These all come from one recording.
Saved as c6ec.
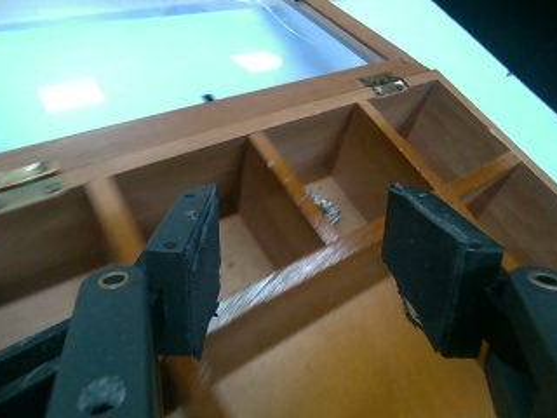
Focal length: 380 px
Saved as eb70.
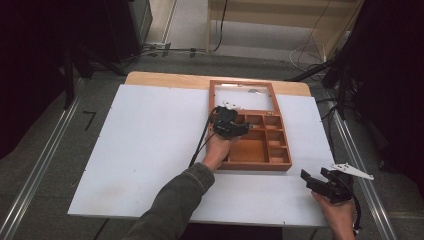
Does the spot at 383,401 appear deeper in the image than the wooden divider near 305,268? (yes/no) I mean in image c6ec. yes
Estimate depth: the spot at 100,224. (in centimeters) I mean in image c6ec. That's 12.7 cm.
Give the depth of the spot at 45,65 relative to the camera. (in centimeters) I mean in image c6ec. Around 22.0 cm.
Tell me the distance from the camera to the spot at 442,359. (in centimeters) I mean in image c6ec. Close to 17.9 cm.
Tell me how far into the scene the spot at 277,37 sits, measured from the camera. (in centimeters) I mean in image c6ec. The depth is 29.2 cm.
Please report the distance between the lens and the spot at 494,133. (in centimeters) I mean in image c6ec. It's 20.2 cm away.
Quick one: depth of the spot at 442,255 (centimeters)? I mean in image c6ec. Estimated at 7.8 cm.
